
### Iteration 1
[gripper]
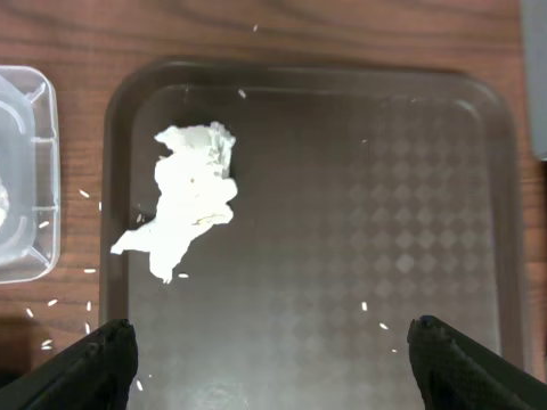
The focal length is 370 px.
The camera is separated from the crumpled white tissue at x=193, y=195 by 22.6 centimeters.
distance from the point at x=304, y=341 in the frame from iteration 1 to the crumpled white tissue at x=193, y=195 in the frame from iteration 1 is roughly 12.9 centimeters

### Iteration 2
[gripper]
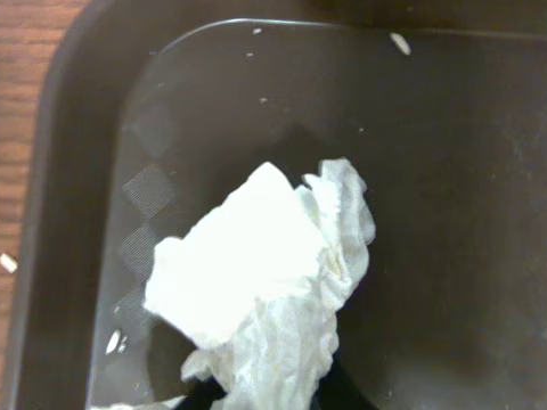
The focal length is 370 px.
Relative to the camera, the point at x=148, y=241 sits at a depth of 10.4 centimeters.
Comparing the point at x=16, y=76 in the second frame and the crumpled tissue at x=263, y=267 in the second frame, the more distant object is the point at x=16, y=76 in the second frame.
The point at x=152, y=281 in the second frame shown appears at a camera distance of 9.5 centimeters.
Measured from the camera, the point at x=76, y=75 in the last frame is 9.7 centimeters away.
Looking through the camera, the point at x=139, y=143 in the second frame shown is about 10.5 centimeters away.
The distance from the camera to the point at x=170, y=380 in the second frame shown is 10.2 centimeters.
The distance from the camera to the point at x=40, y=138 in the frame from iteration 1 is 24.5 centimeters.
